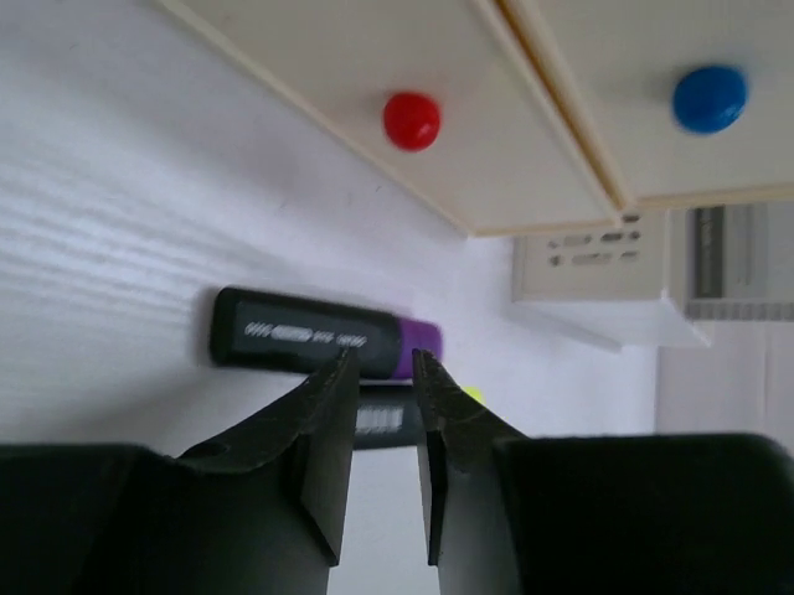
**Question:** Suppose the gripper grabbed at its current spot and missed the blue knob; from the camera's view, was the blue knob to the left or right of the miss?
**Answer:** right

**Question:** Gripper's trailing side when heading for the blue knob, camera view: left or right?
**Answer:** left

